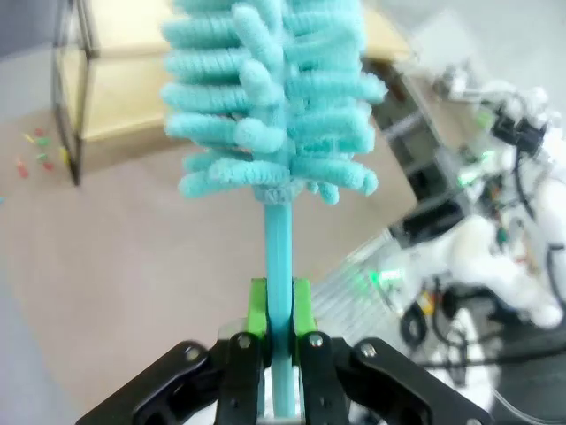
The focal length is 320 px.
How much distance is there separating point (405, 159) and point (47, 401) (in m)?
3.10

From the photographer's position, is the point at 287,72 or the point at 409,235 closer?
the point at 287,72

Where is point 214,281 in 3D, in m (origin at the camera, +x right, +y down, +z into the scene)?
(-0.138, 0.127, 0.624)

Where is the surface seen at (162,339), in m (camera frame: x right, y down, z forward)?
(-0.220, 0.222, 0.528)

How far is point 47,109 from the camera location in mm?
514

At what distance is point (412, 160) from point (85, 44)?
315.4 centimetres

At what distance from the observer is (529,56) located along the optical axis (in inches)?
87.29

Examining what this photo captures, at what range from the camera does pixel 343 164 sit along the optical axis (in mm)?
103

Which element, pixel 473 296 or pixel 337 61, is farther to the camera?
pixel 473 296

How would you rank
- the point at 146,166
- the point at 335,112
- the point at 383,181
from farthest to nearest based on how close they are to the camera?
the point at 383,181, the point at 146,166, the point at 335,112

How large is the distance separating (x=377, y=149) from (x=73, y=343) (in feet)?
3.47

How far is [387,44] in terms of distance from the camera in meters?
0.67

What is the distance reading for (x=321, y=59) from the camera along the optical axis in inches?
3.80

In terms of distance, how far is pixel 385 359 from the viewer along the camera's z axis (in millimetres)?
97

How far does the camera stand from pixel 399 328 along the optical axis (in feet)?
3.53

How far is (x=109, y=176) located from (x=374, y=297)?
0.89 meters

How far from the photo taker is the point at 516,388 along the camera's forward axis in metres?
2.22
